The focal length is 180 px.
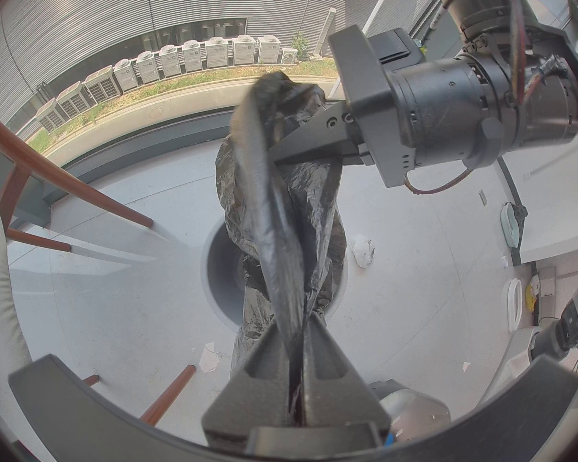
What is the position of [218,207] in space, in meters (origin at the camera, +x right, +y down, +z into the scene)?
(-0.206, -0.066, 0.497)

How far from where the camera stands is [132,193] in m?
0.44

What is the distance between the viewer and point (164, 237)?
44.2 cm

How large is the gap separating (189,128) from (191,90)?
5.28 inches

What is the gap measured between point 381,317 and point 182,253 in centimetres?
64.5

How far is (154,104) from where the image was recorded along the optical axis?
1.358ft

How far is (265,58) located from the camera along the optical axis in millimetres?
439

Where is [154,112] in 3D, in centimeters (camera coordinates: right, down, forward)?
(-45.5, -38.8, 43.3)

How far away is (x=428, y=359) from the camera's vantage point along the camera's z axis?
0.53 meters

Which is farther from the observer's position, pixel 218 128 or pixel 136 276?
pixel 218 128

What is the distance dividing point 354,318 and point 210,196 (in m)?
0.57

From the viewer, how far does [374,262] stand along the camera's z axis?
0.57 m

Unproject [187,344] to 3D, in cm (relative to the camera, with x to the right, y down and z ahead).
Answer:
(-26.9, 30.7, 39.4)

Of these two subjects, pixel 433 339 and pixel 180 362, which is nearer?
pixel 180 362

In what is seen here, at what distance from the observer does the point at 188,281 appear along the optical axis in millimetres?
434

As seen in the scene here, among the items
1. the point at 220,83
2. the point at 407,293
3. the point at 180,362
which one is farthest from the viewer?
the point at 407,293

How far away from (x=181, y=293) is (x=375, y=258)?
1.978 feet

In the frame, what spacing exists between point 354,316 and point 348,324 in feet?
0.11

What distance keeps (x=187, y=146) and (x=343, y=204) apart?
0.57 m

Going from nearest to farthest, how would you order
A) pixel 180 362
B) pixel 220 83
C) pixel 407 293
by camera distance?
pixel 180 362
pixel 220 83
pixel 407 293

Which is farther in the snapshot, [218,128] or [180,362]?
[218,128]

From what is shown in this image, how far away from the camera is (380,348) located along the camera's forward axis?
50.2 cm

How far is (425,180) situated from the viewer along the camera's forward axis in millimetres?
739
